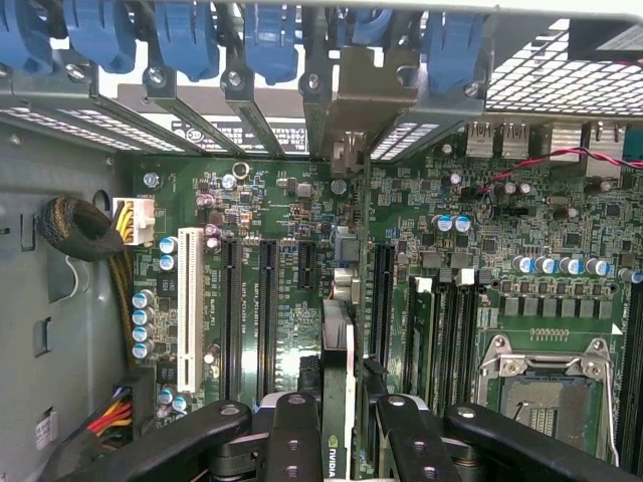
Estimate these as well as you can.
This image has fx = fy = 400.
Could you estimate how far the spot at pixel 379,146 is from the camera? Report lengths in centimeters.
15.8
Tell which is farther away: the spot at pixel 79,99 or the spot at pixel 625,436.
spot at pixel 625,436
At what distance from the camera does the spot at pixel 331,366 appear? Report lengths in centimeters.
12.6
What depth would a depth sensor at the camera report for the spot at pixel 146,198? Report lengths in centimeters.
21.1
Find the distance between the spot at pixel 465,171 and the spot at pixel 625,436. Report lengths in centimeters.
17.6
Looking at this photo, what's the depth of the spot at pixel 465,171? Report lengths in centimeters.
21.0
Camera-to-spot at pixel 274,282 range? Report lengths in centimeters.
21.4
